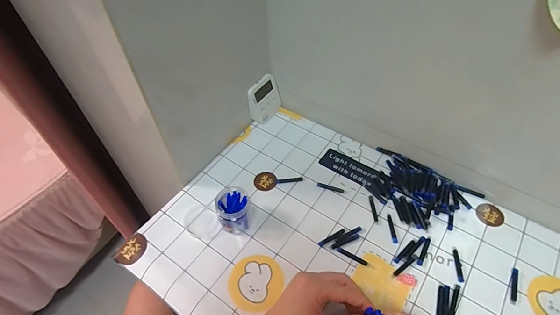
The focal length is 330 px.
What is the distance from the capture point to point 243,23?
1.798 feet

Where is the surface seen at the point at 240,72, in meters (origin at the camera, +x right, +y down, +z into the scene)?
(-0.072, -0.153, 0.594)

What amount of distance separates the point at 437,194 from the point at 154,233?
1.517 feet

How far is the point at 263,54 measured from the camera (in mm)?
623

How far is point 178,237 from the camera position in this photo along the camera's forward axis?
0.519m

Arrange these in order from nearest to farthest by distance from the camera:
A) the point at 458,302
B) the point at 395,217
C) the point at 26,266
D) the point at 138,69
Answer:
the point at 138,69 < the point at 458,302 < the point at 395,217 < the point at 26,266

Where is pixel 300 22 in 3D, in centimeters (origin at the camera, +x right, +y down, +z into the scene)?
(3.8, -24.6, 60.2)

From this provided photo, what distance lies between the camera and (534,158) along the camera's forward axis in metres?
0.513

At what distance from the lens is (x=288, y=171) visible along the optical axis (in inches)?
23.65

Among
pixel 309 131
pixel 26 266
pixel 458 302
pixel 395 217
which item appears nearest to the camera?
pixel 458 302

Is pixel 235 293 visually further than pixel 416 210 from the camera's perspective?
No

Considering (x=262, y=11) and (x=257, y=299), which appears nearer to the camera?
(x=257, y=299)

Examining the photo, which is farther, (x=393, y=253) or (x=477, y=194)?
(x=477, y=194)

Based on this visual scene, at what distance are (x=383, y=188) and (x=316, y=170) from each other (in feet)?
0.389

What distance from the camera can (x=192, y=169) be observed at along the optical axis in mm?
580

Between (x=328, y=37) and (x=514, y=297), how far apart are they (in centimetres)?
49.9

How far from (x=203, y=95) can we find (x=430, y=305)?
0.456 m

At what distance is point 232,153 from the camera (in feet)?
2.065

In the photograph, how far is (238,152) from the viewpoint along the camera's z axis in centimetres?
63.3

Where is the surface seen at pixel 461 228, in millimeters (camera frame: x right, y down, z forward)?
(283, 111, 517)

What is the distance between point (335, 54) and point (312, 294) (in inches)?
17.14

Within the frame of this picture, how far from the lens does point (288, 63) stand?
649 mm

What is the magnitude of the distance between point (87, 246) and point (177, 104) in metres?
0.796
